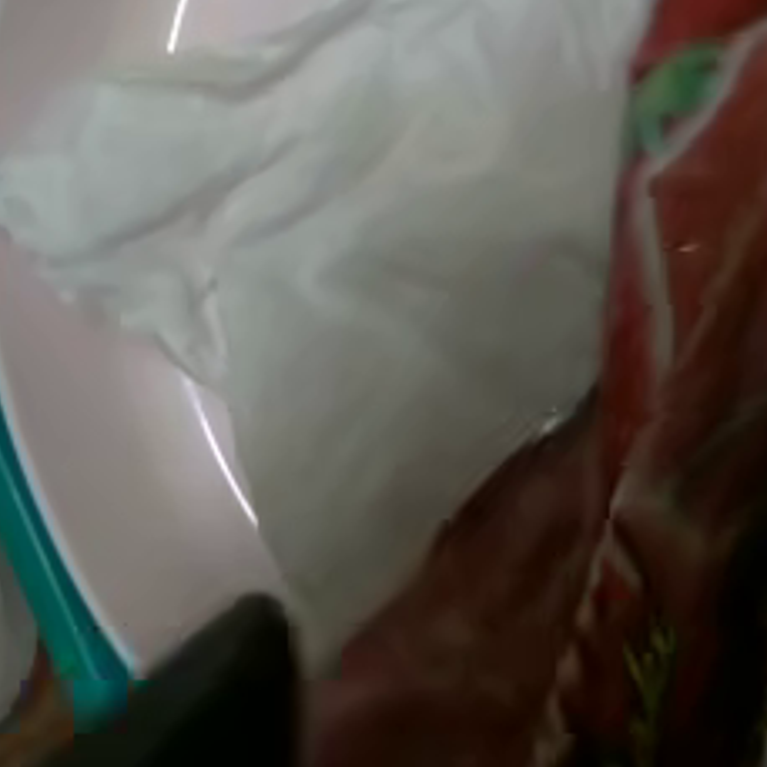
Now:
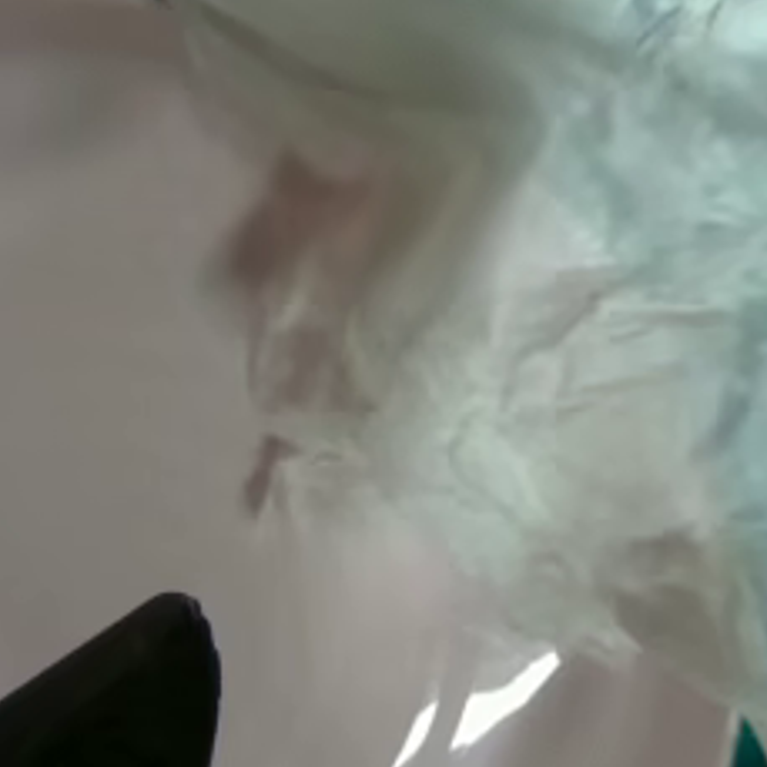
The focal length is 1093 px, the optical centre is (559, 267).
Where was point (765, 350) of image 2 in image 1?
out of view
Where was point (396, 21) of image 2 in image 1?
out of view
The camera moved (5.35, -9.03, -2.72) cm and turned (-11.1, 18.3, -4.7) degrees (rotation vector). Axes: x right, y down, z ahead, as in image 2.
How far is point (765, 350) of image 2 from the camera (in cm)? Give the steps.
Same point in image 1: out of view, so can't triangulate
Estimated depth ≈ 14.1 cm
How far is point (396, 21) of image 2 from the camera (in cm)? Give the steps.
Same point in image 1: out of view, so can't triangulate
Estimated depth ≈ 12.2 cm
